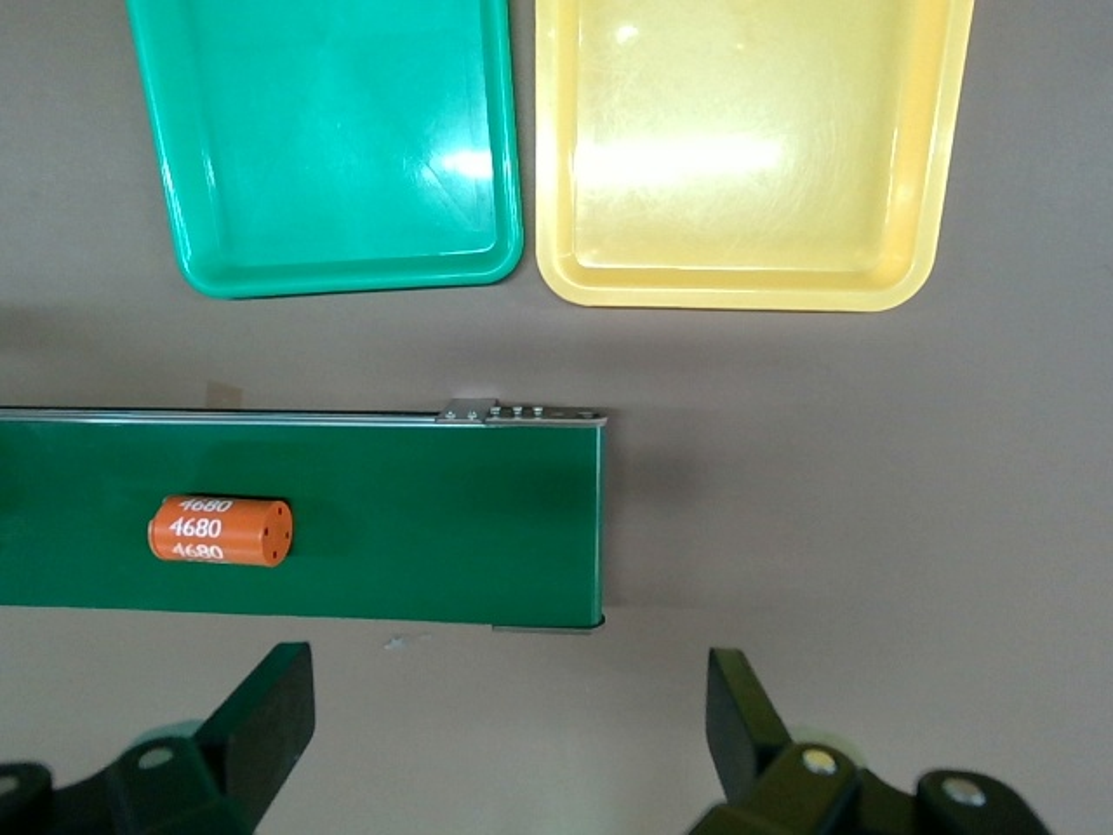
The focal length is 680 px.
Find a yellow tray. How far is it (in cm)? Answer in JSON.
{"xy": [743, 152], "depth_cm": 45.8}
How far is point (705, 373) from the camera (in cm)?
49.9
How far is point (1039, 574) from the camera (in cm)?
52.0
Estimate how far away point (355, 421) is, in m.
0.464
